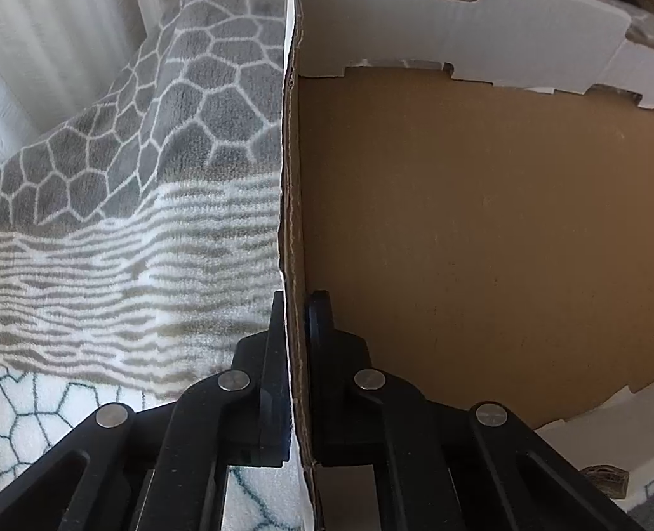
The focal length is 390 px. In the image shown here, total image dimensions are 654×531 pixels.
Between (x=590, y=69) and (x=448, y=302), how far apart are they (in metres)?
0.14

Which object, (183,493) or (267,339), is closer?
(183,493)

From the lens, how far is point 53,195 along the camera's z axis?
0.20m

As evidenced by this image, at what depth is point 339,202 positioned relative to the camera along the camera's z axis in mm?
147

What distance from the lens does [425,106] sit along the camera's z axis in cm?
16.3

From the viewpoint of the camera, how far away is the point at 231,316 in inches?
5.50

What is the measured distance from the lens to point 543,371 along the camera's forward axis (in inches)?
5.32

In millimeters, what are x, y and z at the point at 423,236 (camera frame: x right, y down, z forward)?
(37, -10, 146)

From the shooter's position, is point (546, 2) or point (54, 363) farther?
point (54, 363)

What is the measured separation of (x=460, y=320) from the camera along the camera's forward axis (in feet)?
0.45

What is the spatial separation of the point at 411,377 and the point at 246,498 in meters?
0.07

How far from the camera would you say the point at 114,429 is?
64mm

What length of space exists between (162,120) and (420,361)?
15.9cm

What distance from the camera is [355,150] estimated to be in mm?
154

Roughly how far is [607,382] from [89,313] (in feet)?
0.83

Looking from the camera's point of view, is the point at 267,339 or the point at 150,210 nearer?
the point at 267,339

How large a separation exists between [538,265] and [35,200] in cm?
28.2

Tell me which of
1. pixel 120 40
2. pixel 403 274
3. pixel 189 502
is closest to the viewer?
pixel 189 502

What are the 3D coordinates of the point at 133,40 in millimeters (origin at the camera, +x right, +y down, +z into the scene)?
(-176, -200, 281)

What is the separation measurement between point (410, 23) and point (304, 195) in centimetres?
8.1

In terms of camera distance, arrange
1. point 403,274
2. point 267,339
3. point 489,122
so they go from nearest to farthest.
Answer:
point 267,339, point 403,274, point 489,122

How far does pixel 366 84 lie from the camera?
0.533ft

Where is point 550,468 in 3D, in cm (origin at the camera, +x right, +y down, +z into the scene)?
(4.1, 3.9, 5.7)
